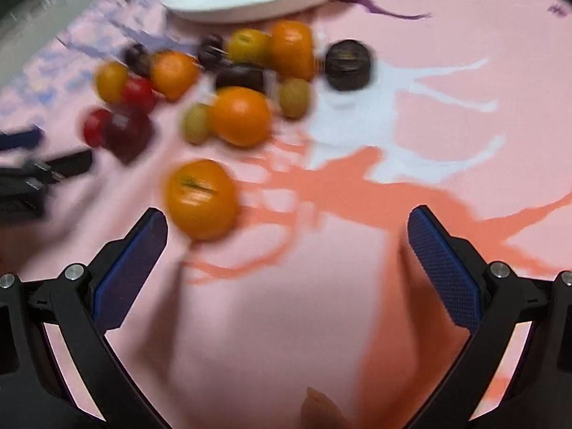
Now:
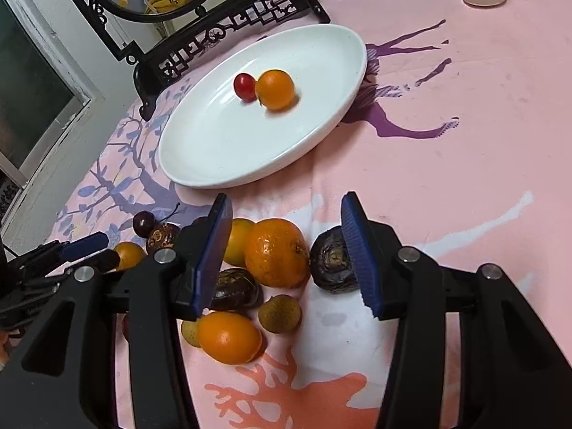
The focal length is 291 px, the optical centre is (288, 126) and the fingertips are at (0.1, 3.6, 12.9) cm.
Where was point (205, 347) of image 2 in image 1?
[213, 125]
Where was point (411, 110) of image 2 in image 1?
[395, 3]
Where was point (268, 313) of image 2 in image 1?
[281, 98]
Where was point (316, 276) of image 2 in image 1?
[332, 67]
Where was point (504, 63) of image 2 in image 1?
out of view
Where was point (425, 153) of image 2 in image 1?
[406, 25]
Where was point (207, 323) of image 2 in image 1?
[220, 96]
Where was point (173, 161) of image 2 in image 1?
[175, 1]
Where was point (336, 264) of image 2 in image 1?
[351, 59]
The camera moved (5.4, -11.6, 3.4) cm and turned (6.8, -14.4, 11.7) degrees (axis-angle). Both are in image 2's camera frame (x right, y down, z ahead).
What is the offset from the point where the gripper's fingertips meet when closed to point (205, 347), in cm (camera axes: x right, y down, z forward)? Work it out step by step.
Match in image 1: (213, 125)
Lens distortion: too large to triangulate
Depth ≈ 13.4 cm
Right of the camera ≈ -5.1 cm
Down from the camera ≈ 13.5 cm
From the fingertips = (right, down, depth) − fingertips = (-5.1, 13.5, 13.4) − (0.1, 3.6, 12.9) = (-5.2, 9.9, 0.5) cm
Between the fingers? no
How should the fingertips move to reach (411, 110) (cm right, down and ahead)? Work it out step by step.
Match in image 1: (395, 3)
Lens distortion: too large to triangulate
Depth ≈ 22.9 cm
Right of the camera ≈ 10.3 cm
Down from the camera ≈ -1.4 cm
From the fingertips = (right, down, depth) − fingertips = (10.3, -1.4, 22.9) − (0.1, 3.6, 12.9) = (10.2, -5.0, 10.0) cm
Between the fingers? no
